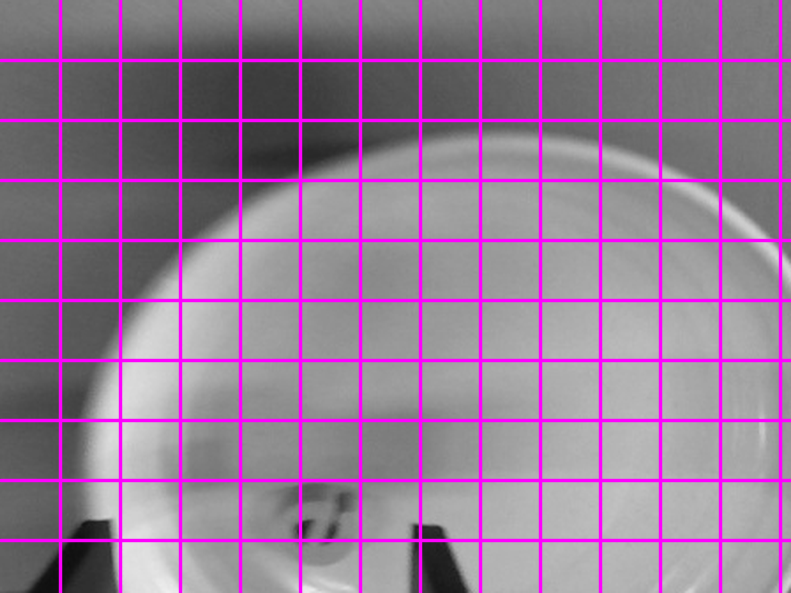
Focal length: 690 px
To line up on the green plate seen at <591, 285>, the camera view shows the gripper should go up.
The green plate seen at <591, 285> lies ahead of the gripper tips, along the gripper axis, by 2.3 centimeters.
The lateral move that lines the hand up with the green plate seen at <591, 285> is 8.5 centimeters to the right.
